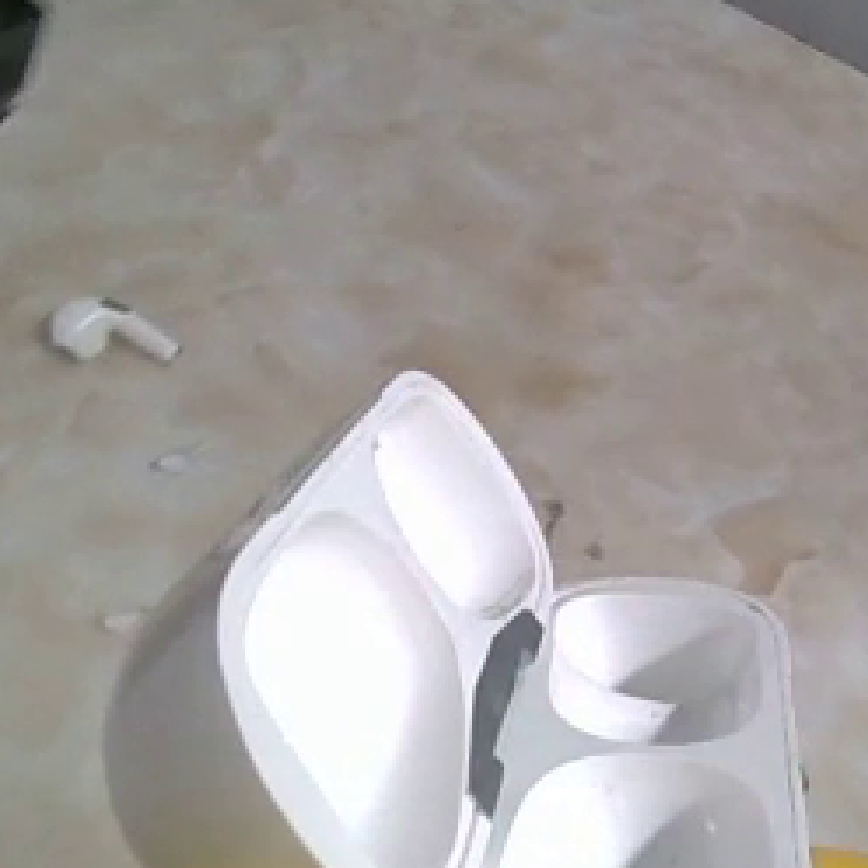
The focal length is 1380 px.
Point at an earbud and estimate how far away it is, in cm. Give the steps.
Position in the image: (85, 320)
Edge pixels: (47, 330), (159, 330)
Size in the image = 159 - 47 = 112 px
Physical size ≈ 2.8 cm
Depth = focal length * physical size / size in the image = 1380 * 2.8 / 112 = 34.5 cm
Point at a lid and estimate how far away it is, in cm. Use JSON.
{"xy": [313, 701], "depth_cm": 7.3}
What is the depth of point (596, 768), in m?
0.083
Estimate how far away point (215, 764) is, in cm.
6.2
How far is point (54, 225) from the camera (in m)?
0.396
